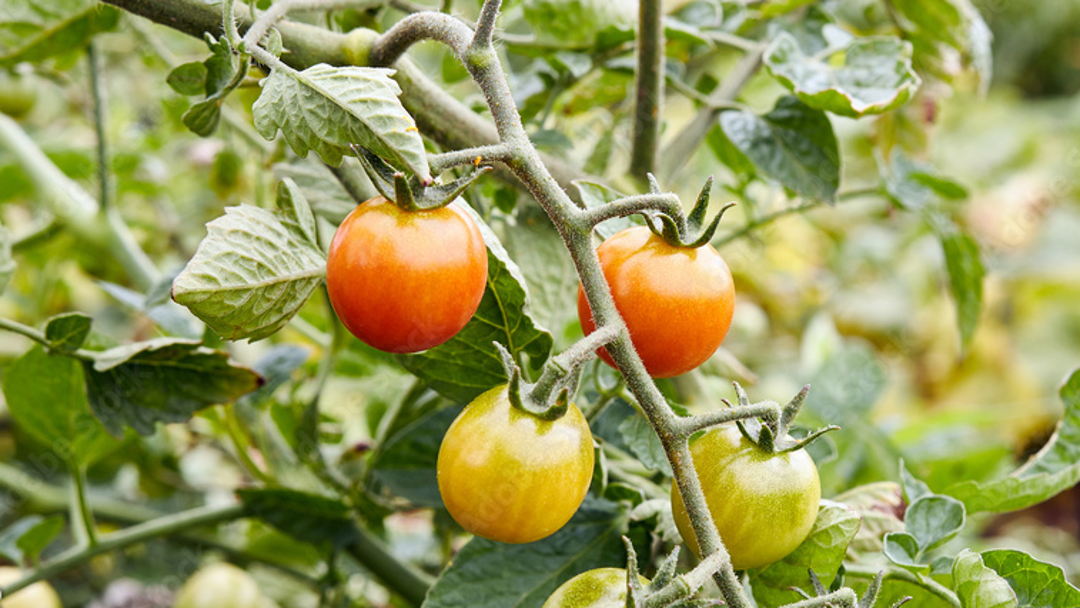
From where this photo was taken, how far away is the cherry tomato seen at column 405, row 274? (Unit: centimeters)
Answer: It's about 22.7 cm away.
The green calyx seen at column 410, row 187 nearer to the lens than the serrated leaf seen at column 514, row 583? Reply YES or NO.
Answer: YES
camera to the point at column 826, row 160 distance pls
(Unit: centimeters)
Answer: Approximately 33.7 cm.
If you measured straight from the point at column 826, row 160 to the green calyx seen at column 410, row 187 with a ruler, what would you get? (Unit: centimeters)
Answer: Close to 14.1 cm.
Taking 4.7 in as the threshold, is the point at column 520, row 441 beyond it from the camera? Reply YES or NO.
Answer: YES
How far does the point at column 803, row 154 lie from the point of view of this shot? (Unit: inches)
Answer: Somewhere near 13.3 in.
